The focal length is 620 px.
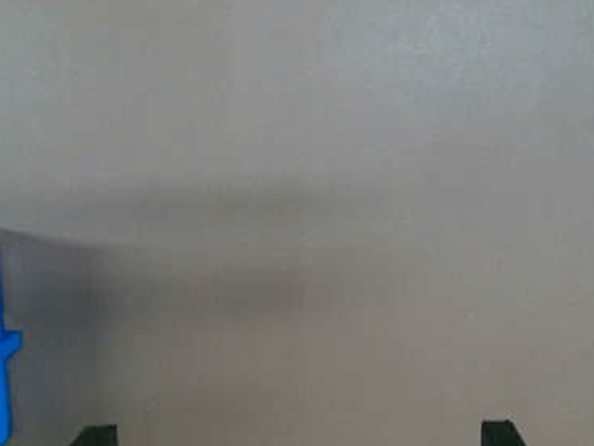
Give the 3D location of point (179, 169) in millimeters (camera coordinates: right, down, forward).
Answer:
(-118, -55, 636)

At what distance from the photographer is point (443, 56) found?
0.58 metres

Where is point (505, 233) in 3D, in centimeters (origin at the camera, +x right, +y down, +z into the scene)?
(21.2, 1.0, 61.2)

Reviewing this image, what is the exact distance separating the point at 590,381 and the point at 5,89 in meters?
0.68

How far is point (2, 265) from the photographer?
679 millimetres

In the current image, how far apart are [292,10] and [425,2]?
0.421ft

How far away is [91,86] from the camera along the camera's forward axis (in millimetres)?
628

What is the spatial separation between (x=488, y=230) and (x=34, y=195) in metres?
0.47

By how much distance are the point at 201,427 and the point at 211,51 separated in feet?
1.32

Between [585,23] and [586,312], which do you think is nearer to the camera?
[585,23]

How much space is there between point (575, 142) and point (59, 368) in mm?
595

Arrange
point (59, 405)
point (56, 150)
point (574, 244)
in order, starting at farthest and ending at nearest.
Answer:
1. point (59, 405)
2. point (56, 150)
3. point (574, 244)

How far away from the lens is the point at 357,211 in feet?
2.05

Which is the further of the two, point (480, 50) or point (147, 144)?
point (147, 144)

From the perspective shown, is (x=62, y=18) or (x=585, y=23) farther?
(x=62, y=18)

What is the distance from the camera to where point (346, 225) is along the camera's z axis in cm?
62.9

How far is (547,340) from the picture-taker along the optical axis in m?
0.63

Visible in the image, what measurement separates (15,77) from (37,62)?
28mm

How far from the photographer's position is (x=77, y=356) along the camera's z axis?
69.2cm

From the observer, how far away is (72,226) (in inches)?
26.03

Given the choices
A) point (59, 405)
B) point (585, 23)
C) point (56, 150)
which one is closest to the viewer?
point (585, 23)

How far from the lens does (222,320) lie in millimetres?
665

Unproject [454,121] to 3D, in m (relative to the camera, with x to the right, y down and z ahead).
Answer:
(0.155, -0.100, 0.595)
